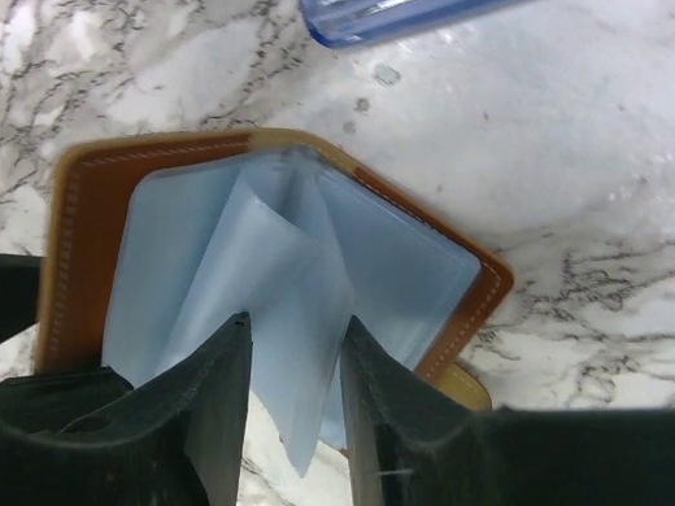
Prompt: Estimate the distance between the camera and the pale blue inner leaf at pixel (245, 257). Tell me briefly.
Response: Roughly 152 mm.

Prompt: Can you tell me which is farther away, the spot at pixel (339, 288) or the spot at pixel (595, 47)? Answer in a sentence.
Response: The spot at pixel (339, 288) sits farther back.

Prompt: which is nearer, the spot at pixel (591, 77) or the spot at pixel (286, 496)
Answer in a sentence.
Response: I'd say the spot at pixel (591, 77).

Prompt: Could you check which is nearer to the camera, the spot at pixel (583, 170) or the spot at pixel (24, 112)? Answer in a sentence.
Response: The spot at pixel (583, 170) is in front.

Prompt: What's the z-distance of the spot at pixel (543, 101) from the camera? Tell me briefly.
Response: Approximately 134 mm.

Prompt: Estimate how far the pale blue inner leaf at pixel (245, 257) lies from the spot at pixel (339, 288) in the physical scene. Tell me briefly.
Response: About 32 mm.

